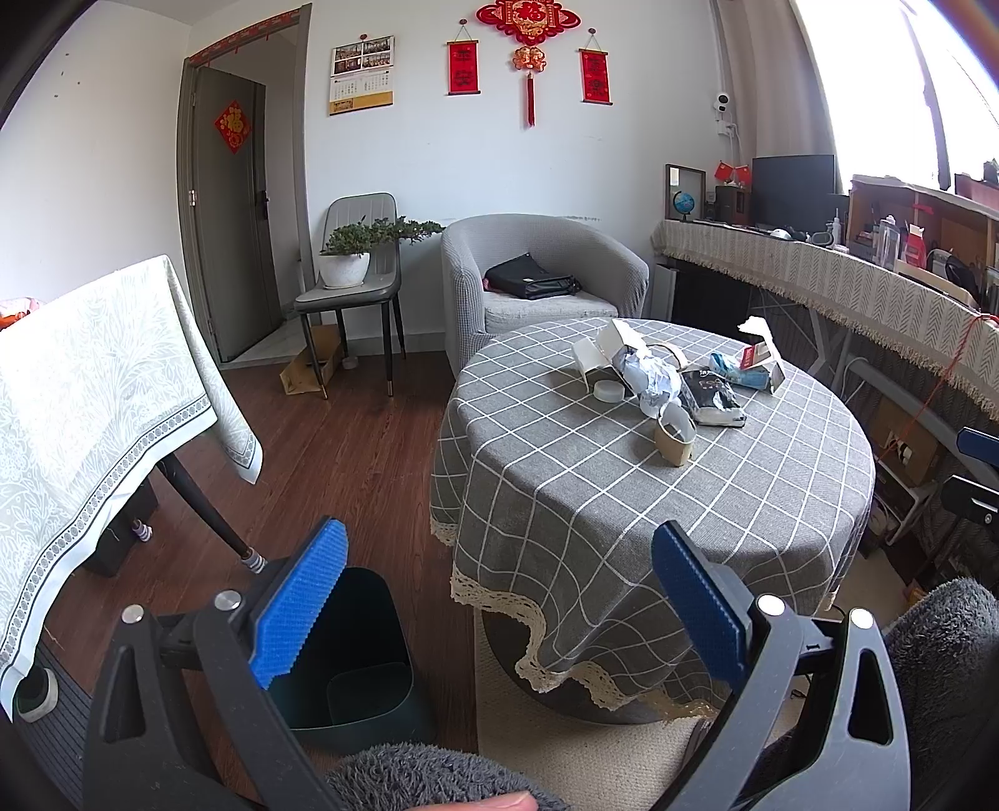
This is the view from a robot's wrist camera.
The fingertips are 0.08 metres off the work surface.
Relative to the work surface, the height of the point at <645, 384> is 0.04 metres.
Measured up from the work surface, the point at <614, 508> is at 0.00 metres.
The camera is 0.17 metres above the work surface.
